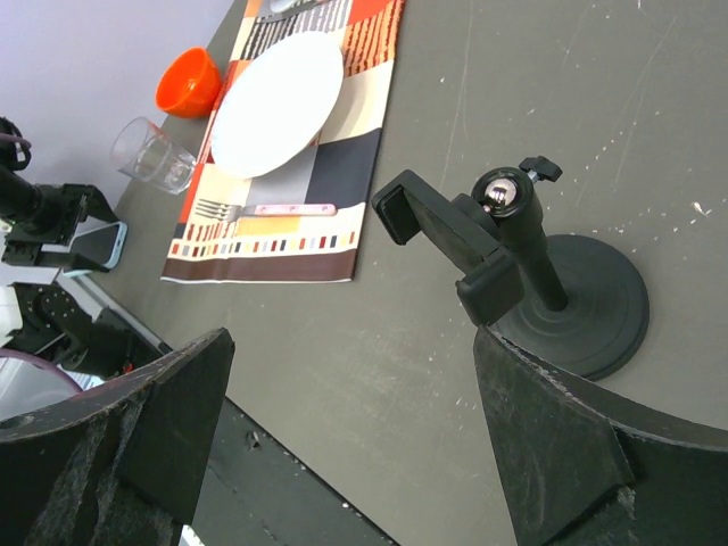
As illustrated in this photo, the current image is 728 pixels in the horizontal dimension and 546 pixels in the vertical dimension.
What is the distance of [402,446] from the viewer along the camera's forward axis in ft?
1.17

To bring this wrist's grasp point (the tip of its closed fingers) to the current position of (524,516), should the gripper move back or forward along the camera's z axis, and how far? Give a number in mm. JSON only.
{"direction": "back", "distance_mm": 44}

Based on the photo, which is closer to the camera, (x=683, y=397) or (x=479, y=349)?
(x=479, y=349)

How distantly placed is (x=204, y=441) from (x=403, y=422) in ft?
0.87

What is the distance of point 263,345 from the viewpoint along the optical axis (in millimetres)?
472

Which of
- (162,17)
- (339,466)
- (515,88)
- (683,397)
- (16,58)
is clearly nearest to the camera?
(683,397)

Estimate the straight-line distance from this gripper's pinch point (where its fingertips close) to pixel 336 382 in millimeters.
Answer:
273

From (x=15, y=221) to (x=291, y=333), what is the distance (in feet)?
1.28

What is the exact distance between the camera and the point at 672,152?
32.8cm

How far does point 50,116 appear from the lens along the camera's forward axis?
68.9cm

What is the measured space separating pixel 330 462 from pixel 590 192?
0.31m

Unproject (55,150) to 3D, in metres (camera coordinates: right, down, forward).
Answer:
(-0.496, -0.203, 0.708)

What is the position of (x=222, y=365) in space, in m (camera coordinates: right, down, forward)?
(-0.044, 0.028, 0.139)

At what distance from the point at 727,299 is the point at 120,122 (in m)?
0.86

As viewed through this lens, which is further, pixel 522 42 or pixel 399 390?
pixel 522 42

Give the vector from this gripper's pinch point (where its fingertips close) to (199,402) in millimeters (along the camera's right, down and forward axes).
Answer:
(-40, 13, -30)

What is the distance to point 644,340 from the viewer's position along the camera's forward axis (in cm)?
29.7

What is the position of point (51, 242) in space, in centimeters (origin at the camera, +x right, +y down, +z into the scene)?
(-40.8, -4.5, 57.6)

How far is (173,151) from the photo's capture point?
615mm

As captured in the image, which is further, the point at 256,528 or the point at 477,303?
the point at 256,528

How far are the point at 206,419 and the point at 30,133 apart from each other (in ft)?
2.53

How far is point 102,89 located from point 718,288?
2.805 ft

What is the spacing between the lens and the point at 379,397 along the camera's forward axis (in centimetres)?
38.3

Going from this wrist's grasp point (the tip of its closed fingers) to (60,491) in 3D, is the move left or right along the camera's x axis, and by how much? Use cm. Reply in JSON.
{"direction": "left", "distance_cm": 4.0}

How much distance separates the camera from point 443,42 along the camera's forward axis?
1.605 feet

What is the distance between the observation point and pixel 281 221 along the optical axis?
1.708 feet

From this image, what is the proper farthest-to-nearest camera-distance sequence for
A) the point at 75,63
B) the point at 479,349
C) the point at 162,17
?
1. the point at 162,17
2. the point at 75,63
3. the point at 479,349
